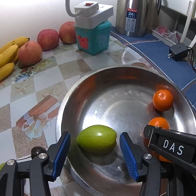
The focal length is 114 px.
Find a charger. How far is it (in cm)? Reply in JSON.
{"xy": [178, 52], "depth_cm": 26.3}
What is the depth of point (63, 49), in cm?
31.5
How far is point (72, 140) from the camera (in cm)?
15.1
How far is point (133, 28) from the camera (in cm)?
34.5
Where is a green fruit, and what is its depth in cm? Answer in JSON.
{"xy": [97, 141], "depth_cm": 13.2}
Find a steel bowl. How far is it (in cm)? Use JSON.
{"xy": [110, 76], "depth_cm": 21.1}
